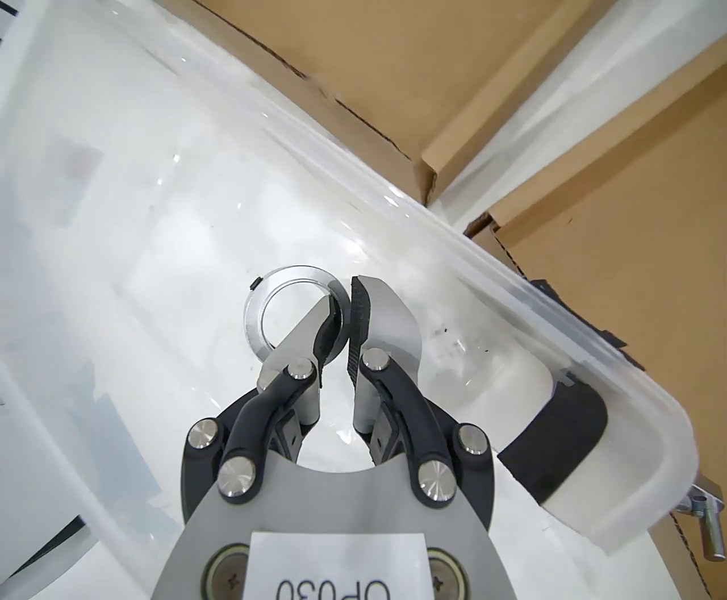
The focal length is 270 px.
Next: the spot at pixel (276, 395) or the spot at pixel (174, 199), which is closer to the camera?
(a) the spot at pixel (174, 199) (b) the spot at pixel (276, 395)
b
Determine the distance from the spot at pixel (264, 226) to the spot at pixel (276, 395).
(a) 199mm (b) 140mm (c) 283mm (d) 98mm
b
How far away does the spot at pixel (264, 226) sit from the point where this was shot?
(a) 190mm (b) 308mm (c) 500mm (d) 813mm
a
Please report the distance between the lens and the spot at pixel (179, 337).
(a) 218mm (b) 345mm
a
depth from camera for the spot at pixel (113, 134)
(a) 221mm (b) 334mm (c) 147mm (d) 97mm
a
